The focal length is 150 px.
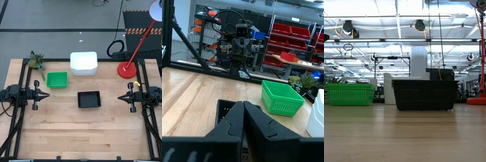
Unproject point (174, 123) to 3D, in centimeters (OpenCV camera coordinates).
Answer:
(-16.3, 10.2, 33.3)

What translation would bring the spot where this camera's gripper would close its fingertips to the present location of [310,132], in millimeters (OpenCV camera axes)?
(187, 123, 314)

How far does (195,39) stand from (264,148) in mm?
2687

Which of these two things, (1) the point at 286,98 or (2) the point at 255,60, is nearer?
(1) the point at 286,98

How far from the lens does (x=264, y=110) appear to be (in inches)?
19.57

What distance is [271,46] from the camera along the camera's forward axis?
4.010 metres

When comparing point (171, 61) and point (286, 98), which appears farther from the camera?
point (171, 61)

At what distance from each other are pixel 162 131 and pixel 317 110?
0.385 meters

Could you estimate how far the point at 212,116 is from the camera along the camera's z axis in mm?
395

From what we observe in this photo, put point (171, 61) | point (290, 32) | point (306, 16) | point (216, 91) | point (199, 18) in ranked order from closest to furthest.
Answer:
1. point (216, 91)
2. point (171, 61)
3. point (199, 18)
4. point (290, 32)
5. point (306, 16)

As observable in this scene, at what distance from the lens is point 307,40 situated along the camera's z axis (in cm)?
413.7

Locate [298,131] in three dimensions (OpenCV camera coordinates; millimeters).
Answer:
(157, 143, 431)

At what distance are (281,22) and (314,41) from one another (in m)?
1.112

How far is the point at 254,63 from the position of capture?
408.3 cm

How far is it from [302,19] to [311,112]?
462.4 cm

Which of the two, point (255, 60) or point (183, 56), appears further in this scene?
point (255, 60)

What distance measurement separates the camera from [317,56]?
11.307 ft

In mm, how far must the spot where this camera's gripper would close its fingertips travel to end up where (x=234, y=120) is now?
37

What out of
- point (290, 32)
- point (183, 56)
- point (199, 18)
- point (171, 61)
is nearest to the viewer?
point (171, 61)

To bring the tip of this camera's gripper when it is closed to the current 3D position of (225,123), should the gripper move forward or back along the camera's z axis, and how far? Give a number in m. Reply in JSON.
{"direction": "back", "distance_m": 0.040}

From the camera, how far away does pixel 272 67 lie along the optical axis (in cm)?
421.9

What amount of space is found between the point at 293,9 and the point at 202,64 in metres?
4.377

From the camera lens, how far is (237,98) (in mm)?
547

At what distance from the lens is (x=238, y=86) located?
66.3 centimetres

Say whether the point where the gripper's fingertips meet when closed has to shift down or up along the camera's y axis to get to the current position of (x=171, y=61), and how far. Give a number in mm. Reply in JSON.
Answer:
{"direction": "up", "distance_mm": 125}

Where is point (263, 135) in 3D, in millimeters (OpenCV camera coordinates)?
(9, 23, 62)

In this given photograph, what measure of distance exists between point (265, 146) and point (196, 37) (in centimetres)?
268.5
